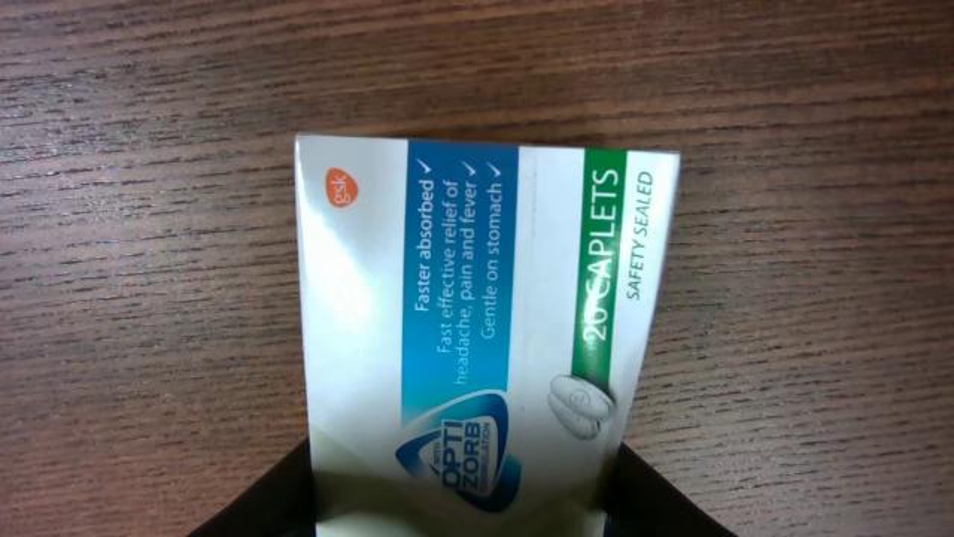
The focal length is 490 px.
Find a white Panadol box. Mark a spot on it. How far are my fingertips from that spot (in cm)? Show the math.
Where the fingertips would meet: at (471, 444), depth: about 9.5 cm
White Panadol box: at (482, 248), depth: about 6.5 cm
Ahead = object depth - fingertip depth = 6.5 - 9.5 = -3.0 cm
Right of the fingertips: about 0.2 cm
Down from the fingertips: about -3.7 cm
Total distance = sqrt(ahead^2 + right^2 + down^2) = sqrt((-3.0)^2 + 0.2^2 + (-3.7)^2) = 4.8 cm
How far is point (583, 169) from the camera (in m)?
0.064
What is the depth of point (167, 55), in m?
0.085
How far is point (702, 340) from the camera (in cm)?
9.6
